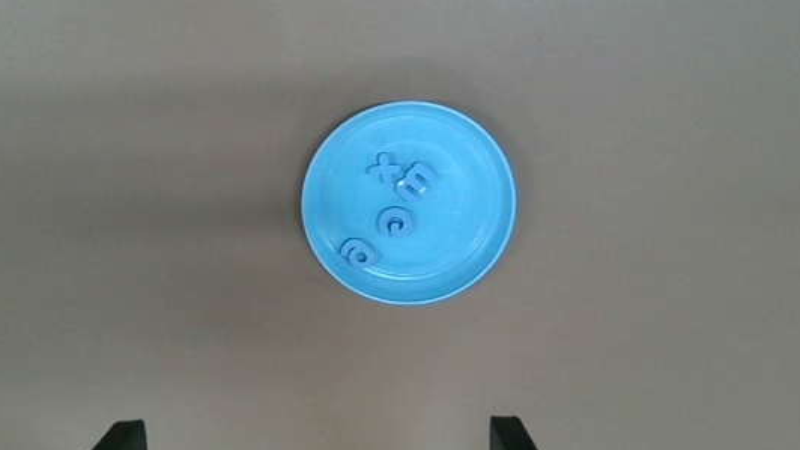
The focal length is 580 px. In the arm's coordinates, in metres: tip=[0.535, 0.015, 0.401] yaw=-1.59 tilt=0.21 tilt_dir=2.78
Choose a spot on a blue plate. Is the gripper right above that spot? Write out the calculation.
Blue plate: at (408, 205)
Where the gripper would land: (371, 147)
Offset right in the image ≈ 0.036 m
Offset up in the image ≈ -0.056 m
Image right, in the arm's axes = (cos(yaw), sin(yaw)) = (cos(-1.59), sin(-1.59)) = (-0.019, -1.000)
Image up, in the arm's axes = (-sin(yaw), cos(yaw)) = (1.000, -0.019)
Move = offset right × image right + offset up × image up = 0.036 × (-0.019, -1.000) + (-0.056) × (1.000, -0.019) = (-0.057, -0.035) m
New position = tip + move = (0.535, 0.015) + (-0.057, -0.035) = (0.478, -0.020) m
Distance to move = √((-0.057)² + (-0.035)²) = 0.067 m
Lined up (within 0.02 m)? 0.067 ≥ 0.02, so no
